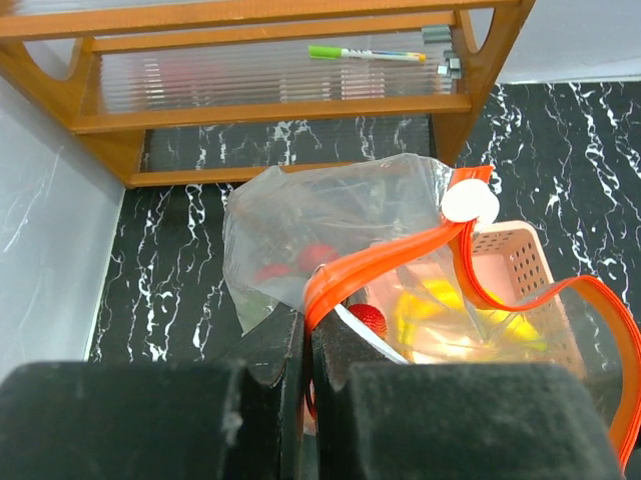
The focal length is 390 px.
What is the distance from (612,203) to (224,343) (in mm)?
574

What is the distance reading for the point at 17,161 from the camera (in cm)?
44.5

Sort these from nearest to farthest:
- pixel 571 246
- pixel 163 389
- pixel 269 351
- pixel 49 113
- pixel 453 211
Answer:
pixel 163 389
pixel 269 351
pixel 453 211
pixel 49 113
pixel 571 246

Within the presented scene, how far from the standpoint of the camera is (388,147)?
23.91 inches

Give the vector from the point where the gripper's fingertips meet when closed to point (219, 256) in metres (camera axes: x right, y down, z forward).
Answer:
(-0.133, 0.001, 0.417)

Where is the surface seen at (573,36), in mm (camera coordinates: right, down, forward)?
(386, -307, 576)

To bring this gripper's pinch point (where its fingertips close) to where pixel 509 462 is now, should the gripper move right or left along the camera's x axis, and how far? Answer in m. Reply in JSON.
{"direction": "right", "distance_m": 0.016}

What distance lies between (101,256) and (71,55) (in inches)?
10.63

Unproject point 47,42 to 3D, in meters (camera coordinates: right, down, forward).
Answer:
(-0.321, -0.242, 0.468)

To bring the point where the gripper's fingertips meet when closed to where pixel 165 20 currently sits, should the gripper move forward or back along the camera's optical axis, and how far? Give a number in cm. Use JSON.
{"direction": "forward", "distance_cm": 18.2}

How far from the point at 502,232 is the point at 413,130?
0.761 ft

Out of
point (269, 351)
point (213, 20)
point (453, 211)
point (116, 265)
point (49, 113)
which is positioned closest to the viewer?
point (269, 351)

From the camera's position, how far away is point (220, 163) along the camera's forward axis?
0.62m

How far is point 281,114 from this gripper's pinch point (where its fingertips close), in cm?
34.7

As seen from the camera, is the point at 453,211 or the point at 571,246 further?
the point at 571,246

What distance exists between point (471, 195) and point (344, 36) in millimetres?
442

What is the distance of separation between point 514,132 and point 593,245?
0.20 metres

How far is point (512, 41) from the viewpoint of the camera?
347 mm

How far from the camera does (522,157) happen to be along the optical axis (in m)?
0.58

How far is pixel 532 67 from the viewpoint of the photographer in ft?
2.04

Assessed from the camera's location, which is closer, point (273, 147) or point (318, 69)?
point (318, 69)

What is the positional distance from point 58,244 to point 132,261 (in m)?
0.10

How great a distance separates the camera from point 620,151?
1.891 ft

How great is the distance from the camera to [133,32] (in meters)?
0.34

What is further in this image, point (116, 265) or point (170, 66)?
point (116, 265)

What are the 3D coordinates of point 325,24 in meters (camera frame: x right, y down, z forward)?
(0.015, -0.277, 0.493)

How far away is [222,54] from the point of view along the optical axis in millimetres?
499
